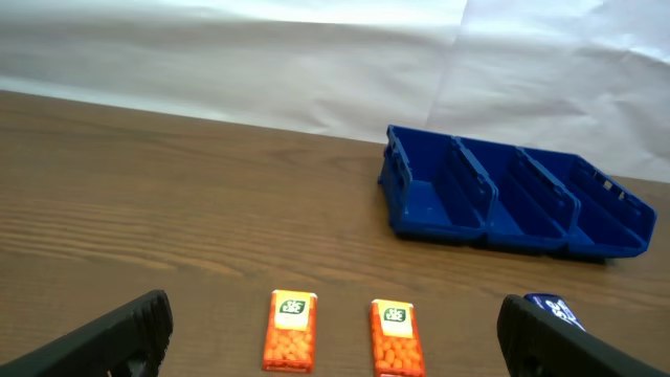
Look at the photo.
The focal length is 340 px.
**To move the blue three-bin tray at pixel column 483, row 193 away from the middle of the image, do I slide it right or left?**
right

**Does the blue three-bin tray at pixel column 483, row 193 appear somewhere other than left of the photo's centre?**
yes

